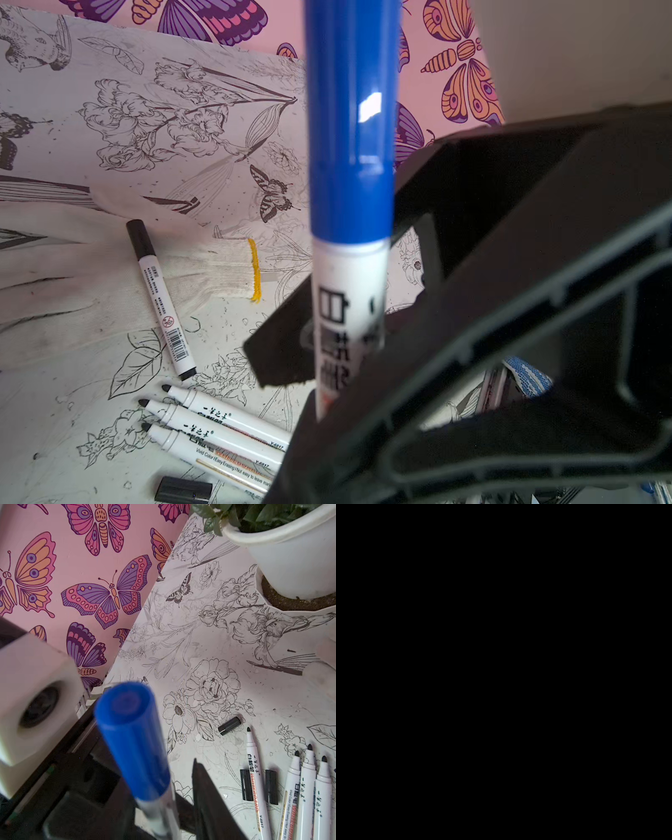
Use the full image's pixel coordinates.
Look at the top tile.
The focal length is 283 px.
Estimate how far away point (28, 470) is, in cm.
16.9
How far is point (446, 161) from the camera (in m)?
0.09
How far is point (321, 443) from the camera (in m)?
0.04
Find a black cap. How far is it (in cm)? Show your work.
Position in the image: (141, 239)
Edges: (132, 220), (146, 255)
Apparent size = √((146 − 132)² + (255 − 220)²) = 38 px
Physical size ≈ 3.3 cm
Depth = focal length × physical size ÷ apparent size = 283 × 3.3 ÷ 38 = 24.6 cm
